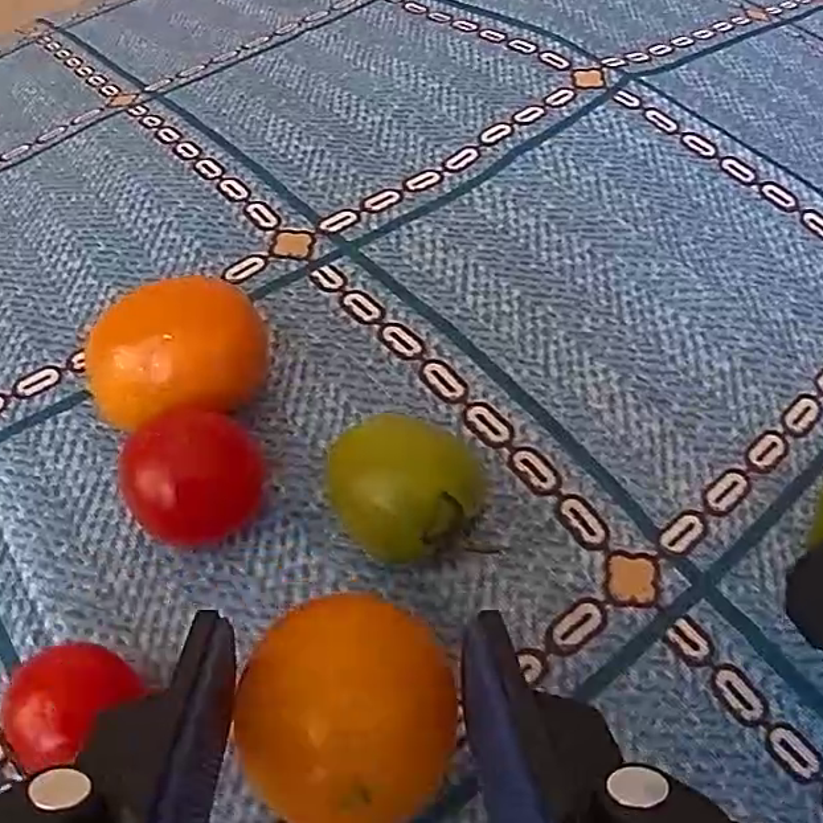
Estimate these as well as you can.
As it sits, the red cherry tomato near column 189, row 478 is 2.2 cm tall.
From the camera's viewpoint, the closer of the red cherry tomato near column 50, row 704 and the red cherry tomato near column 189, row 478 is the red cherry tomato near column 50, row 704.
